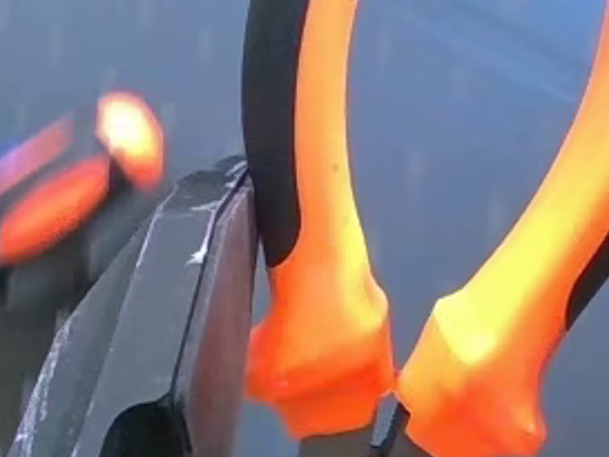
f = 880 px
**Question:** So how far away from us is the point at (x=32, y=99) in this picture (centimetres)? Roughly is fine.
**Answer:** 29 centimetres or so.

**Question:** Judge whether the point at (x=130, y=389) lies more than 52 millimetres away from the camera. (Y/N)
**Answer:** Y

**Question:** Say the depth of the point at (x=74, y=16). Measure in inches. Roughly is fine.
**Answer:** It's roughly 11 inches from the lens.

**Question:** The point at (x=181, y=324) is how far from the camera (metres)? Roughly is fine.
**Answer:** It's about 0.10 metres away.

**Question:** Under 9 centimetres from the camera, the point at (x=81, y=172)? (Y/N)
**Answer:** N

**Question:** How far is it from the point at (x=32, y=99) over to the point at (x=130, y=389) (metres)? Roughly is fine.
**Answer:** The distance is about 0.22 metres.

